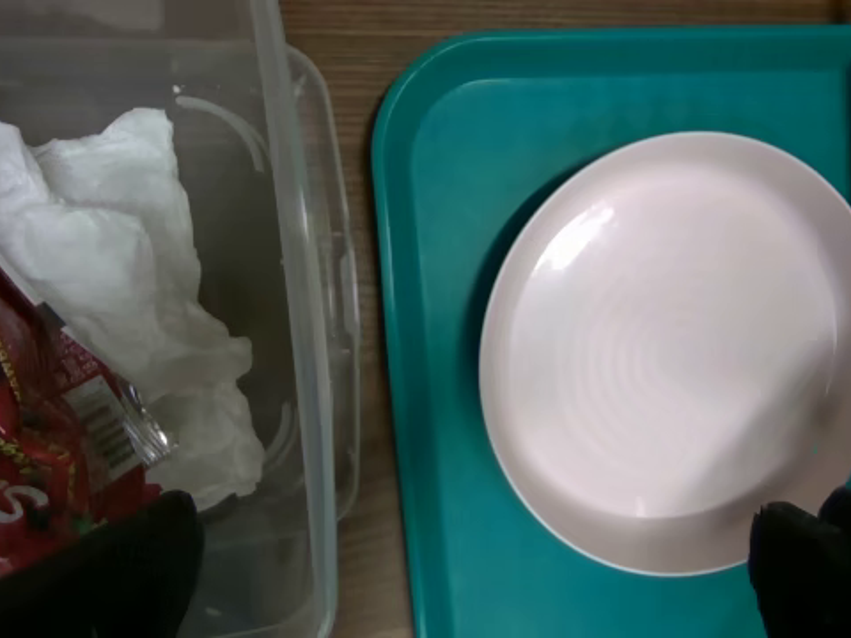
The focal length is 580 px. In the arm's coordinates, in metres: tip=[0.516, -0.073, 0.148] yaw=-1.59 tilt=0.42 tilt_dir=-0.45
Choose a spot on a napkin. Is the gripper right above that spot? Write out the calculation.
Napkin: pixel (121, 231)
Where the gripper would land: (411, 379)
Offset right in the image ≈ -0.095 m
Offset up in the image ≈ 0.055 m
Image right, in the arm's axes = (cos(yaw), sin(yaw)) = (cos(-1.59), sin(-1.59)) = (-0.019, -1.000)
Image up, in the arm's axes = (-sin(yaw), cos(yaw)) = (1.000, -0.019)
Move = offset right * image right + offset up * image up = -0.095 * (-0.019, -1.000) + 0.055 * (1.000, -0.019) = (0.057, 0.094) m
New position = tip + move = (0.516, -0.073) + (0.057, 0.094) = (0.573, 0.021) m
Distance to move = sqrt(0.057^2 + 0.094^2) = 0.110 m
Lined up (within 0.02 m)? 0.110 >= 0.02, so no
